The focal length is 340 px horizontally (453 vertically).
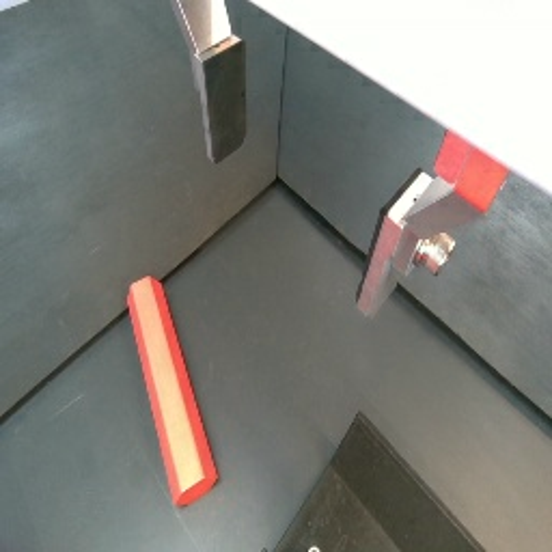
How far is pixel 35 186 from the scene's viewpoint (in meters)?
0.283

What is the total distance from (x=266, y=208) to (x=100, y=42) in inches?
7.98

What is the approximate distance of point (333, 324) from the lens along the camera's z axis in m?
0.326

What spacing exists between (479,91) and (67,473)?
316 millimetres

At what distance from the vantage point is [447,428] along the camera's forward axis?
28.1cm

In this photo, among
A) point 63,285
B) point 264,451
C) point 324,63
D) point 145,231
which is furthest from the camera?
point 324,63

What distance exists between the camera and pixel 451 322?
31.2 centimetres

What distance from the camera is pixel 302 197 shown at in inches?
15.51

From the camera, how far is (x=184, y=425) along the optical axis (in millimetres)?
252

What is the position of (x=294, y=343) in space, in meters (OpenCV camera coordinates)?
(0.023, 0.046, 0.316)

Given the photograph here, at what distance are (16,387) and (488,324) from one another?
0.409 metres

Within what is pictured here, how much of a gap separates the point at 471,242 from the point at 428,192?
24.5 centimetres

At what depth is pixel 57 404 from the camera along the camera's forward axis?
0.947ft

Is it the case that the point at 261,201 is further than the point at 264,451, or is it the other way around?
the point at 261,201

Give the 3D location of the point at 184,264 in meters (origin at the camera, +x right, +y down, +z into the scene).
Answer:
(-0.090, -0.011, 0.359)

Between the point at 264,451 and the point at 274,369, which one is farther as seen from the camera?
the point at 274,369

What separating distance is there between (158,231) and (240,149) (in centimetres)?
11.6

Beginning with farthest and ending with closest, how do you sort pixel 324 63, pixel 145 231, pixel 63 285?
1. pixel 324 63
2. pixel 145 231
3. pixel 63 285

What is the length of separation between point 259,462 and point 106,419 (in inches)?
5.21

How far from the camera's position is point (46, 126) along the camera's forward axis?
11.24 inches

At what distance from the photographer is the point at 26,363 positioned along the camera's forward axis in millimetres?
284

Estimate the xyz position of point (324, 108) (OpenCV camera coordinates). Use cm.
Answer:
(6.2, -14.3, 37.8)

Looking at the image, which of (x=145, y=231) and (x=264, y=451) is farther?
(x=145, y=231)
